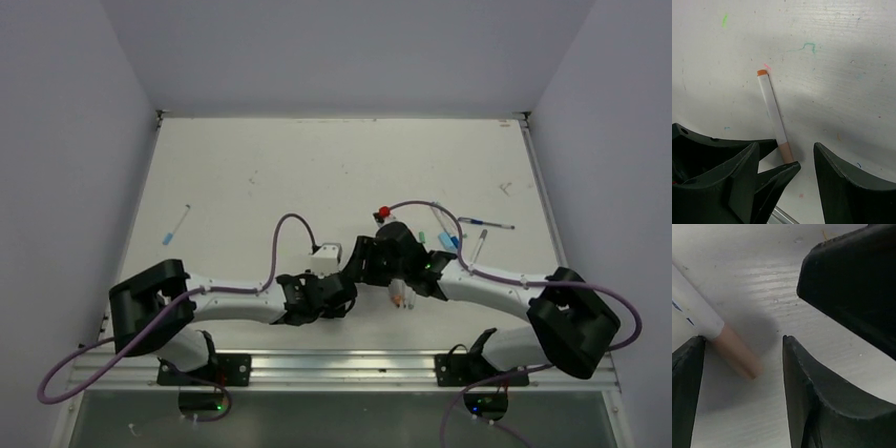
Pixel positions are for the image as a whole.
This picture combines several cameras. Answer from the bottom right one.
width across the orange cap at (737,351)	1.3 cm
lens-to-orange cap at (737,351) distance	15.2 cm
